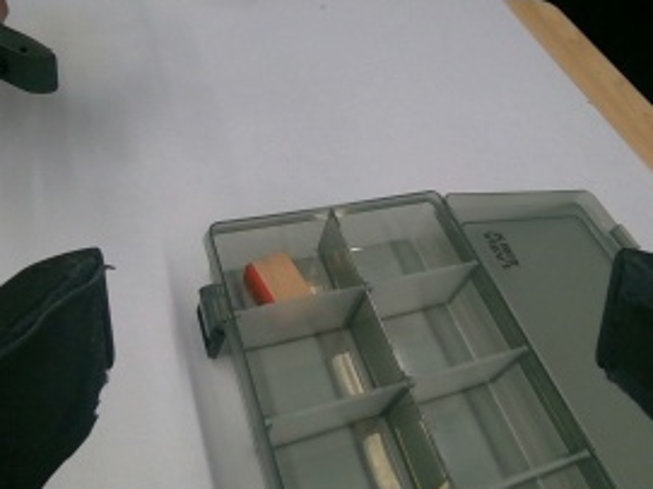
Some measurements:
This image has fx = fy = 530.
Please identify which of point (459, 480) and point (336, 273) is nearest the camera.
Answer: point (459, 480)
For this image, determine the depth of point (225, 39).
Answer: 402 millimetres
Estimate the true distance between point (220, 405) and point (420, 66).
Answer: 323 millimetres
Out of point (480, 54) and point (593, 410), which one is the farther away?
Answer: point (480, 54)
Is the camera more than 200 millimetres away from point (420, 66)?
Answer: yep
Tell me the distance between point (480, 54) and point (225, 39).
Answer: 227 millimetres
